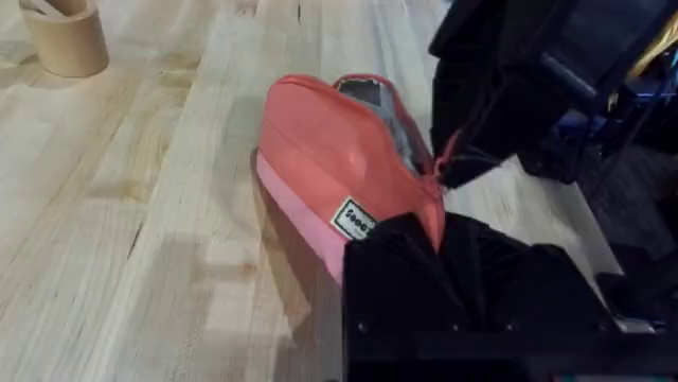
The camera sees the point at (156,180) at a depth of 320mm.
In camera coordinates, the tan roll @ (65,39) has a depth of 341mm.
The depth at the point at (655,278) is 334mm.
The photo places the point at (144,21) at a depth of 452mm.
